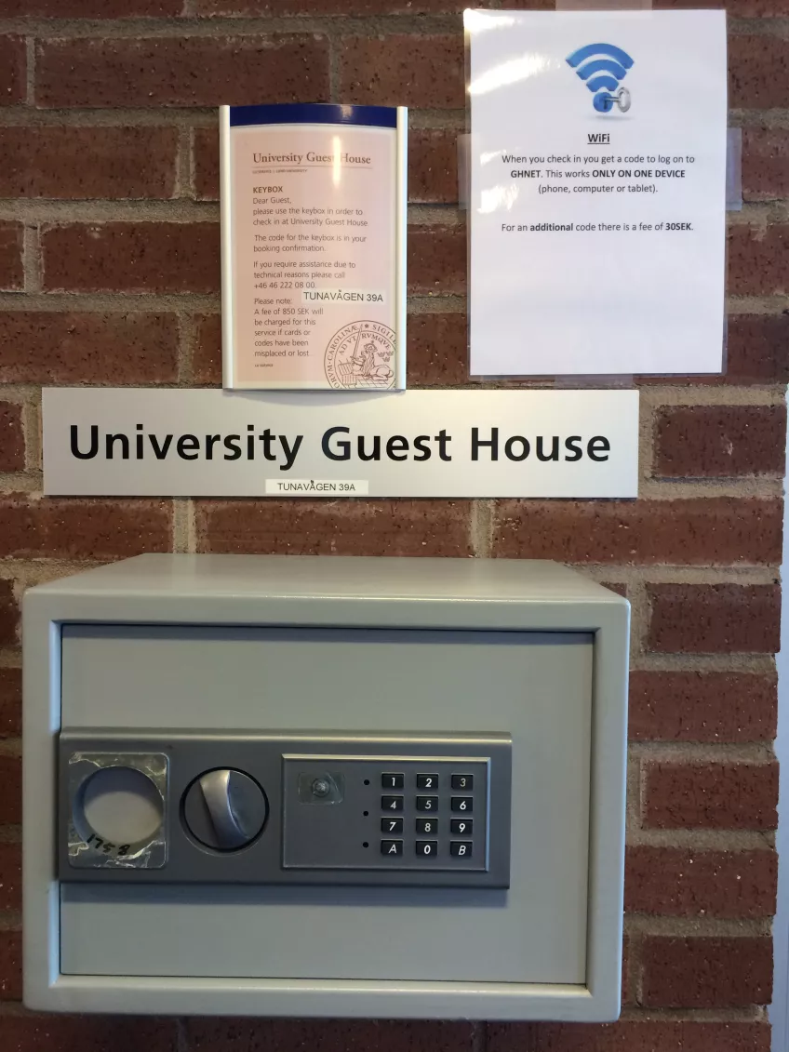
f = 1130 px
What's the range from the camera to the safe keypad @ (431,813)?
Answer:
approximately 72.0cm
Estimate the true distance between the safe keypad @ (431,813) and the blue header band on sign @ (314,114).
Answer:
approximately 56.2cm
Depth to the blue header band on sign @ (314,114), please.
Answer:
approximately 92.2cm
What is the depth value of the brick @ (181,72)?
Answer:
approximately 93.8cm
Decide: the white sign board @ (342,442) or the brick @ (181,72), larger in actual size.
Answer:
the white sign board
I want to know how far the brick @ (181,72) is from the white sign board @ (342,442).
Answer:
approximately 33.3cm
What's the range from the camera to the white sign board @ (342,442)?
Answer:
approximately 94.9cm
